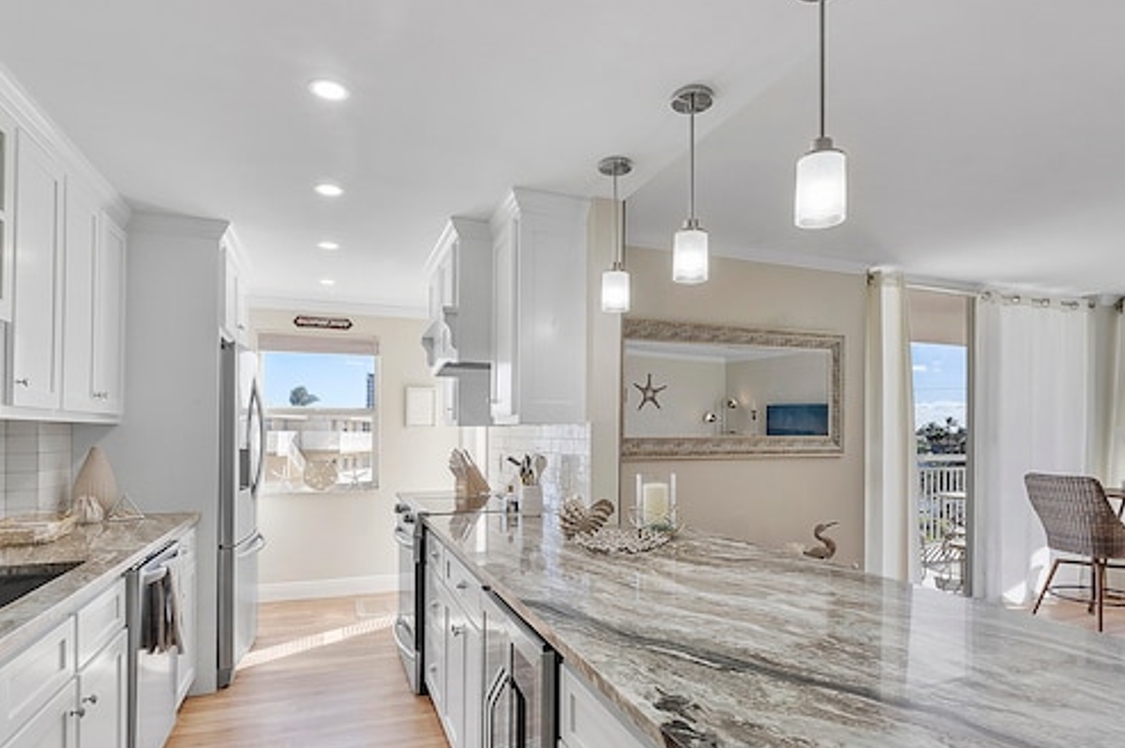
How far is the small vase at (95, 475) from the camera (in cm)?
296.7
